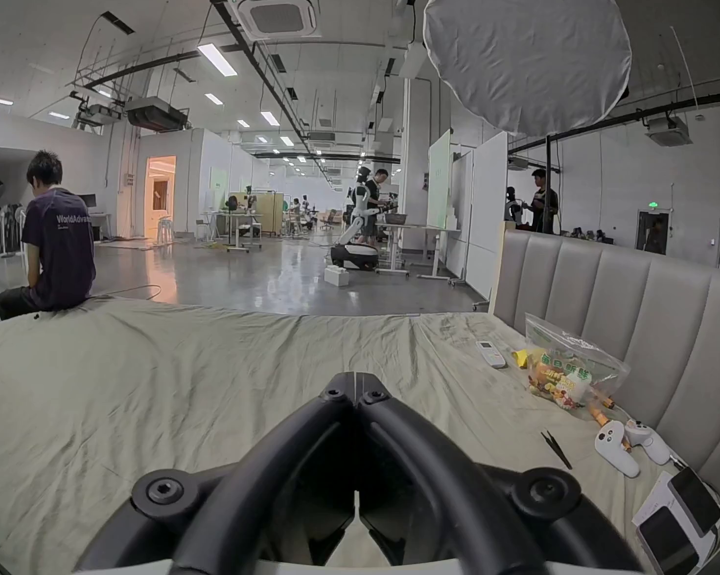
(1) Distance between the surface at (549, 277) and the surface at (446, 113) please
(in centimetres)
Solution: around 607.7 centimetres
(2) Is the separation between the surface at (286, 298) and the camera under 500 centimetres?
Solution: yes
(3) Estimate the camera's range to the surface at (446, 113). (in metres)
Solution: around 5.211 metres
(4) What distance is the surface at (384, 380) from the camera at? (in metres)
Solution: around 0.634 metres
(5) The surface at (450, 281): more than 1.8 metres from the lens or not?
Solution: yes
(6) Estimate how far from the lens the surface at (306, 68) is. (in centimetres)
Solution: around 542.0 centimetres
